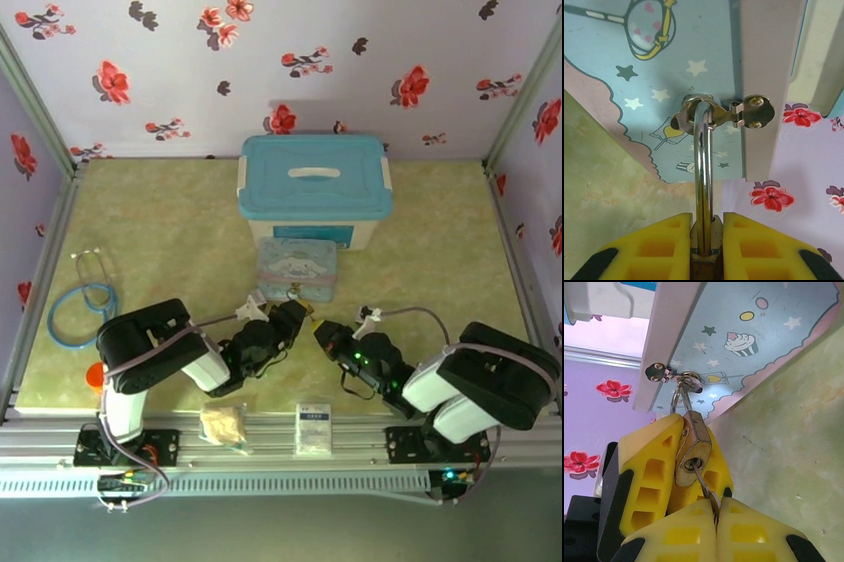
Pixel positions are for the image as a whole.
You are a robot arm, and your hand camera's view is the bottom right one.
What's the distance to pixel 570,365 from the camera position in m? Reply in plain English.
0.800 meters or so.

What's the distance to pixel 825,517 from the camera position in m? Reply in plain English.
0.118 meters or so.

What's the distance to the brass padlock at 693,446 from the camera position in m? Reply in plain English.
0.101 meters or so.

